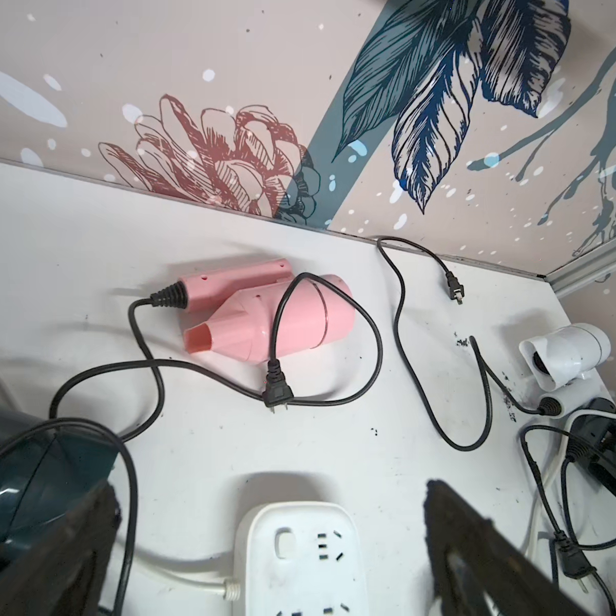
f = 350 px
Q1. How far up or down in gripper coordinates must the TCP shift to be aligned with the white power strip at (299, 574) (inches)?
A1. It's 7 in down.

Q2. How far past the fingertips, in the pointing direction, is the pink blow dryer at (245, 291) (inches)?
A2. Estimated 8 in.

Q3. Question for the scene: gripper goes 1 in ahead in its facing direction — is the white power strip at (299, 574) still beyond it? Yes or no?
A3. Yes

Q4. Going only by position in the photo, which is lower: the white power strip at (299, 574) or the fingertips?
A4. In the photo, the white power strip at (299, 574) appears lower than the fingertips.

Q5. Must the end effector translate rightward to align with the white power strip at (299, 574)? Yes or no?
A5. Yes

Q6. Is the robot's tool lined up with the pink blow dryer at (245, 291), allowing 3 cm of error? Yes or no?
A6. No

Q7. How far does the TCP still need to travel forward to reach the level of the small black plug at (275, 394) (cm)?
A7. 18 cm forward.

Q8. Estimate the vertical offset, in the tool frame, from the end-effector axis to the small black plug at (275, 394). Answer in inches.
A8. Shift 5 in down.

